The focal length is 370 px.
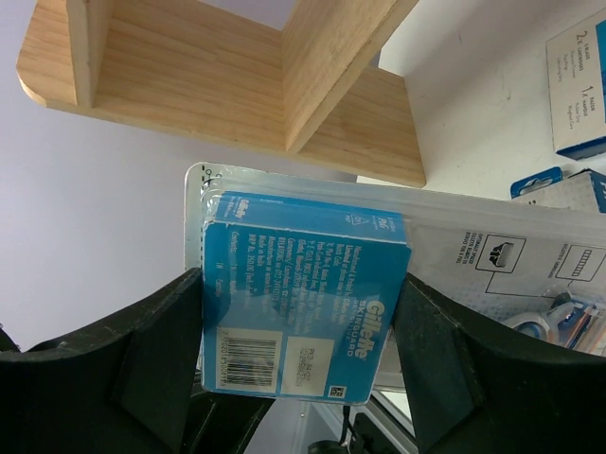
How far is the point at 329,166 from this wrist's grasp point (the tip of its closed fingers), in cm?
33.1

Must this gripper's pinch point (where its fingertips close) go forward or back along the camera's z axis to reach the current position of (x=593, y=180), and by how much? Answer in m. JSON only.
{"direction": "forward", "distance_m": 0.148}

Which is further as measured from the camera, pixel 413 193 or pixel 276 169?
pixel 276 169

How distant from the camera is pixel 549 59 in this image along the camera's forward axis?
34.4 cm

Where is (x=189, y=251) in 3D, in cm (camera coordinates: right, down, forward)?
(-4.3, 1.0, 14.5)

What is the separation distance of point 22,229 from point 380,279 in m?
0.583

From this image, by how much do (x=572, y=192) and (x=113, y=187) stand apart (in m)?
0.575

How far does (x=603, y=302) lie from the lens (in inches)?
6.54

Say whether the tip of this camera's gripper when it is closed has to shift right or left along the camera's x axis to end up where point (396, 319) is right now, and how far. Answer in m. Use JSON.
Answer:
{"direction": "right", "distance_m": 0.037}

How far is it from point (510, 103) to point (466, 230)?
1.140 feet

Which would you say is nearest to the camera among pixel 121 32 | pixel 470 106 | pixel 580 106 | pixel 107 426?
pixel 107 426

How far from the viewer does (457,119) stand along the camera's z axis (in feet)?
1.577

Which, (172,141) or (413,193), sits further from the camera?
(172,141)

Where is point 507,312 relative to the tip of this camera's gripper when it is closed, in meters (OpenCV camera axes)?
(0.092, 0.019, 0.011)

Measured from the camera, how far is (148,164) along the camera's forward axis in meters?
0.581

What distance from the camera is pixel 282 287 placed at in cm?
12.5

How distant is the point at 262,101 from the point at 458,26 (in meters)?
0.292

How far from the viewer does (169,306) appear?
0.339 feet

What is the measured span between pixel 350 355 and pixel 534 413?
84 mm

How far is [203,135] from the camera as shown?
0.395 meters

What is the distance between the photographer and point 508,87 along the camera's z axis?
418 millimetres

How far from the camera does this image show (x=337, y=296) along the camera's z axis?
0.414ft

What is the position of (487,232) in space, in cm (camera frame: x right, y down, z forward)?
(7.2, 0.3, 14.4)

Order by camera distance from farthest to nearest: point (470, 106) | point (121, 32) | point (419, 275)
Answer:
point (470, 106) > point (121, 32) > point (419, 275)

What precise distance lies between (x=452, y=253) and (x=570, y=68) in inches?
11.56

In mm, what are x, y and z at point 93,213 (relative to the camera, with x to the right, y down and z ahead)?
(-313, -19, 558)

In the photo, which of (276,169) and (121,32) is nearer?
(121,32)
